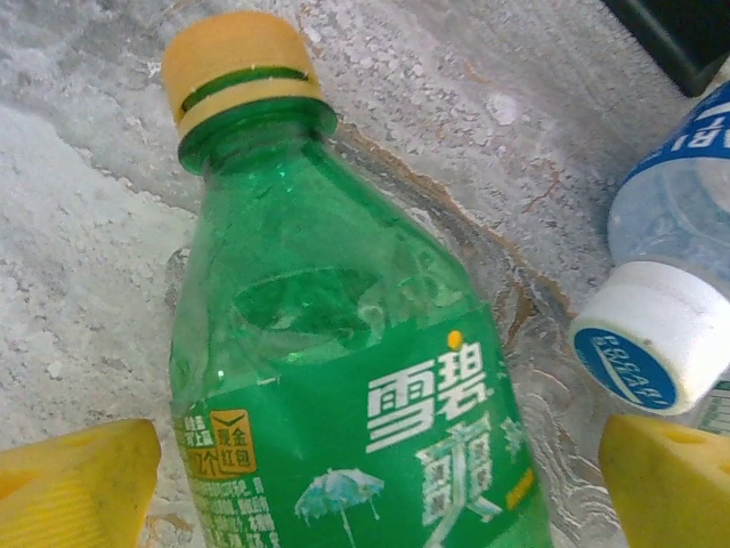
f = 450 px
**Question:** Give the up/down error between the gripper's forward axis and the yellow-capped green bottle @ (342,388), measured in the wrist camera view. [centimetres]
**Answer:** Around 3.2cm up, I think.

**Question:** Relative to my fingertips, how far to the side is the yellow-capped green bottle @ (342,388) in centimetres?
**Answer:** Something like 0.5cm to the left.

